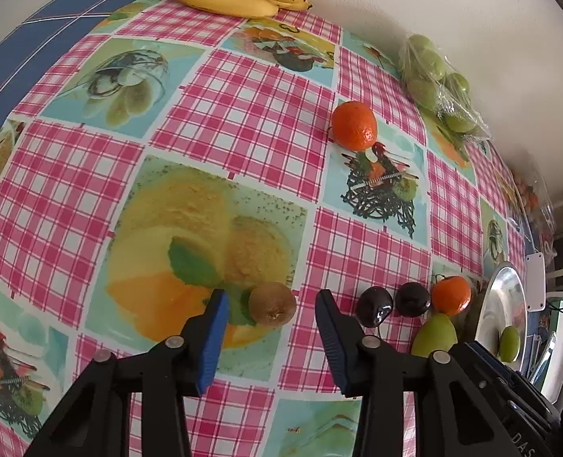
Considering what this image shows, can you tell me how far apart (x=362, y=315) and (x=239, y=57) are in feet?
0.771

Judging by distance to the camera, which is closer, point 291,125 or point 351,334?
point 351,334

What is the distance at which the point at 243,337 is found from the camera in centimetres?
13.0

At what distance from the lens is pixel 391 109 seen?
23.6 cm

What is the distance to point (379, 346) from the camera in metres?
0.073

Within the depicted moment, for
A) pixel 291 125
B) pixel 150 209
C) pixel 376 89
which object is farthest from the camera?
pixel 376 89

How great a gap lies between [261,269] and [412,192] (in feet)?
0.533

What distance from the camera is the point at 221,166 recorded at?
15.3 centimetres

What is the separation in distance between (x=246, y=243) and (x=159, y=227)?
0.053 meters

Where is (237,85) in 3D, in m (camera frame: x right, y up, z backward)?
(-0.035, 0.118, -0.176)

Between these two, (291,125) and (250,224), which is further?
(291,125)

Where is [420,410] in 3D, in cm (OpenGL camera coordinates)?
(4.6, -5.8, -5.4)

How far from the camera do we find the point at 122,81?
14.4cm

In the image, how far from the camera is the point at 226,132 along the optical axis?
161 millimetres

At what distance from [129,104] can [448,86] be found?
0.394 meters

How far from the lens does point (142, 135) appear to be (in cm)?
14.0

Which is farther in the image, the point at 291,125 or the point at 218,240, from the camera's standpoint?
the point at 291,125

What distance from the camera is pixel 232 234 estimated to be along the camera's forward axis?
144 mm

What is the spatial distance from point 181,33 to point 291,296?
263mm

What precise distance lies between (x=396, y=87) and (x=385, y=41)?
0.111 metres

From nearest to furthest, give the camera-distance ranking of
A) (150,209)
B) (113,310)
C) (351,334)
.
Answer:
(351,334)
(113,310)
(150,209)

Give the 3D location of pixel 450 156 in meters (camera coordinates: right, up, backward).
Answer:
(0.221, 0.094, -0.258)

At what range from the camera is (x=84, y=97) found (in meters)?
0.130
